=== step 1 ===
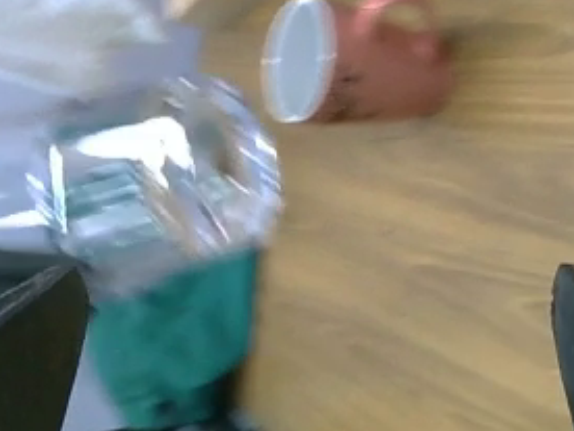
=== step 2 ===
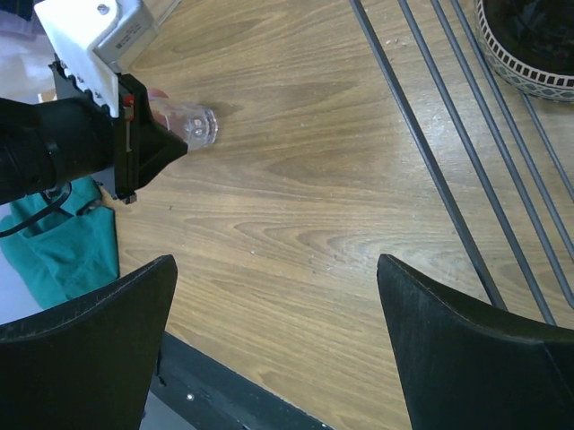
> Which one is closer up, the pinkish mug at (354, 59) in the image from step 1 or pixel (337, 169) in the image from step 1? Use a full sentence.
Of the pinkish mug at (354, 59) in the image from step 1 and pixel (337, 169) in the image from step 1, the camera is closer to the pinkish mug at (354, 59) in the image from step 1.
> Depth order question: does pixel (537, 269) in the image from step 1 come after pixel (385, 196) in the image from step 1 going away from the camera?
no
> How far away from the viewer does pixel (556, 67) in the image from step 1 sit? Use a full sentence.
The range from the camera to pixel (556, 67) in the image from step 1 is 38.6 cm.
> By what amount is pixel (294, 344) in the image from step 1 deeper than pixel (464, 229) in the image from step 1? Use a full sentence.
Relative to pixel (464, 229) in the image from step 1, pixel (294, 344) in the image from step 1 is further back by 17.9 cm.
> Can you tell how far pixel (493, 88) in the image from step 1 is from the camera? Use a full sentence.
The depth of pixel (493, 88) in the image from step 1 is 42.8 cm.
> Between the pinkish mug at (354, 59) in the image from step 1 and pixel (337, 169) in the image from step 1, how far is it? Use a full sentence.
The vector from pixel (337, 169) in the image from step 1 to the pinkish mug at (354, 59) in the image from step 1 has a length of 16.7 cm.
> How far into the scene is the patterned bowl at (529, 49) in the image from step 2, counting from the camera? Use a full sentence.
The z-distance from the camera to the patterned bowl at (529, 49) in the image from step 2 is 15.7 cm.
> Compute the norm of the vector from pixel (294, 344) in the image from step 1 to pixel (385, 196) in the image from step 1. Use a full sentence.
The actual distance between pixel (294, 344) in the image from step 1 and pixel (385, 196) in the image from step 1 is close to 16.4 cm.
